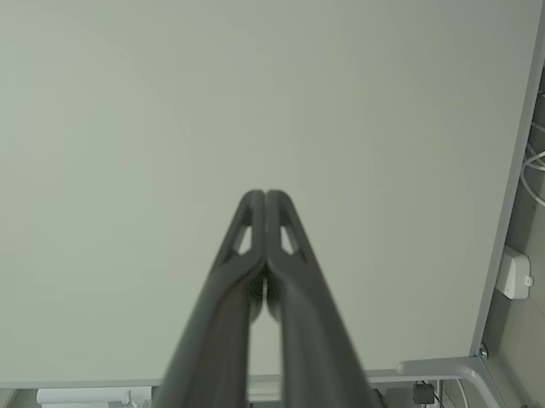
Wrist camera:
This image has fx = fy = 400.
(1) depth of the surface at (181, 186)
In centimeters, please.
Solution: 71.3 cm
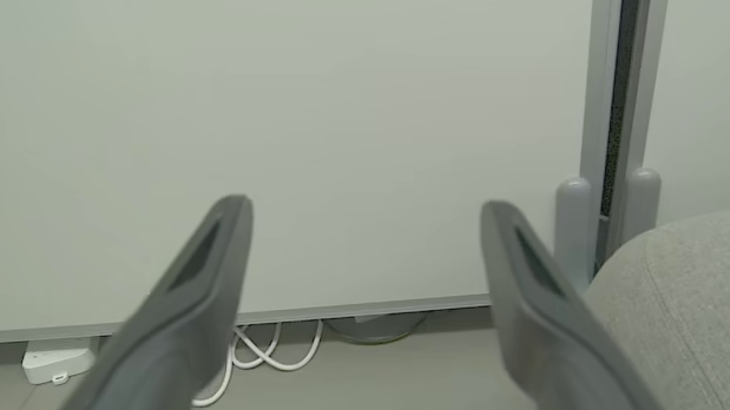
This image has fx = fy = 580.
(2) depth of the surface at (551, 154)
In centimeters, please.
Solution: 65.8 cm
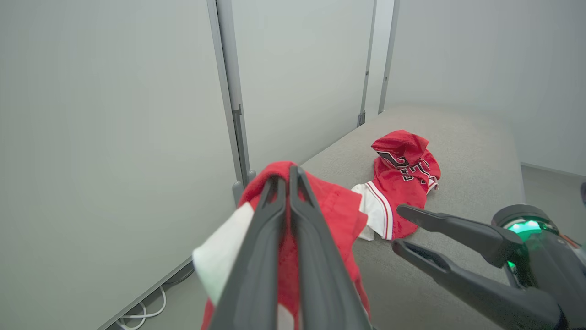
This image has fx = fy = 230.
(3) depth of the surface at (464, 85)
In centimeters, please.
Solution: 114.2 cm
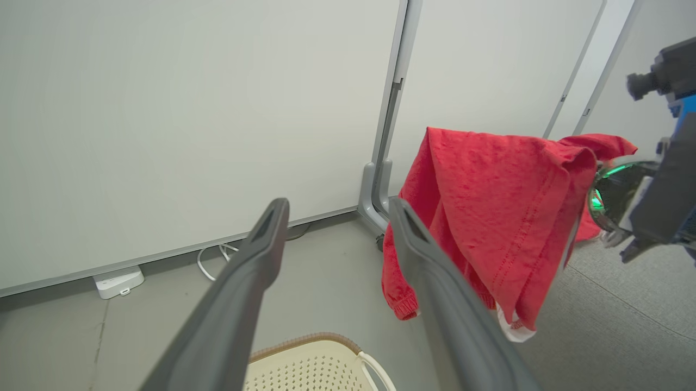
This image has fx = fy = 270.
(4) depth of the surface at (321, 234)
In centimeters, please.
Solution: 90.0 cm
